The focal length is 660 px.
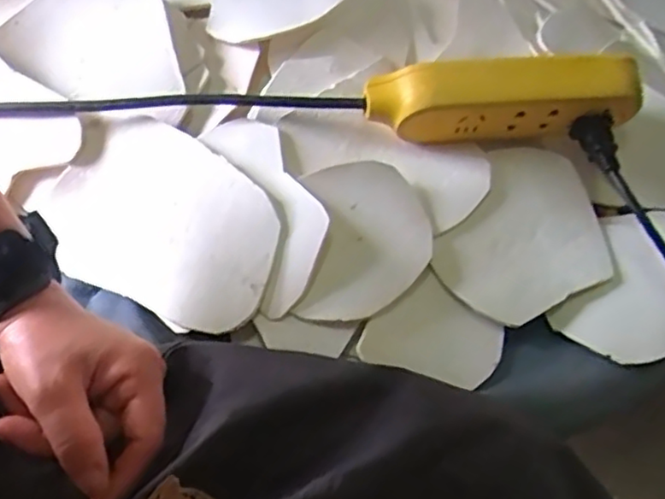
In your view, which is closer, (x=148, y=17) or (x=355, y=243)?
(x=355, y=243)

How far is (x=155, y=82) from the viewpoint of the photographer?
0.455 meters

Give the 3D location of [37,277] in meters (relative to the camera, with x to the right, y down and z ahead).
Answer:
(-0.147, 0.014, 0.328)

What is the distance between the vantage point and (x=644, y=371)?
16.42 inches

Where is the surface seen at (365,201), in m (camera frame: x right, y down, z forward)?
(0.021, -0.031, 0.424)

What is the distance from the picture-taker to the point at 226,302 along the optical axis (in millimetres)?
395

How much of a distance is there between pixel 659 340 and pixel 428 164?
0.192 meters

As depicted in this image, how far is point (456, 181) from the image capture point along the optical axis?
1.471 ft

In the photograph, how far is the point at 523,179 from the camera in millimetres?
473

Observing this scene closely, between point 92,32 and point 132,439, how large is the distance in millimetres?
301

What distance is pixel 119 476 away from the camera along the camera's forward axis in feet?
0.993

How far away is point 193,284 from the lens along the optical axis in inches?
15.81

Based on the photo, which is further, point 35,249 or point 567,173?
point 567,173

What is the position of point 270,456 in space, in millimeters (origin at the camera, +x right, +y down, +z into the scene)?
(-29, 96, 305)

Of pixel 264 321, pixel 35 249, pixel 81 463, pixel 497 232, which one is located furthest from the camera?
pixel 497 232

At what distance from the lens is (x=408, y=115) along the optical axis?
0.440 m

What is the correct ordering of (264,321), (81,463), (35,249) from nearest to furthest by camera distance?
(81,463), (35,249), (264,321)

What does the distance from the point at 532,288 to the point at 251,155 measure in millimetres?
204

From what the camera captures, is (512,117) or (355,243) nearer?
(355,243)

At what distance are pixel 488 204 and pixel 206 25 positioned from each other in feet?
0.802

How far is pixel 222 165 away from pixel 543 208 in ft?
0.738

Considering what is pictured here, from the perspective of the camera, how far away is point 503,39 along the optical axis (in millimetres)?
552

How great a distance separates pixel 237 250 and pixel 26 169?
0.157 metres
